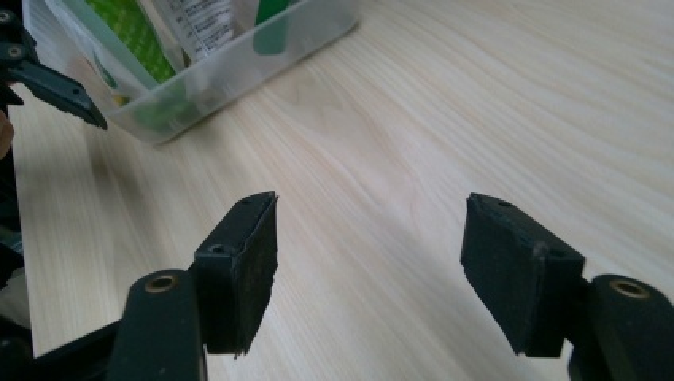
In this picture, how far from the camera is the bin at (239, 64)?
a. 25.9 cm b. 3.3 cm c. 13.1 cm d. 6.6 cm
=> a
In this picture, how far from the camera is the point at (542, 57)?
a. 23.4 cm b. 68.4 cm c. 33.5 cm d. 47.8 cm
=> a
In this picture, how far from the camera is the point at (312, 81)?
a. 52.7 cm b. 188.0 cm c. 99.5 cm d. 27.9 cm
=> d
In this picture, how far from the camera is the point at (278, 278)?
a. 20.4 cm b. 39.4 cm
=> a
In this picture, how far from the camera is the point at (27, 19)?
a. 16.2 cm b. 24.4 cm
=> b
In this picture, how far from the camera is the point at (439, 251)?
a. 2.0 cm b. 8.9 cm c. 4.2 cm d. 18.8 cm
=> d
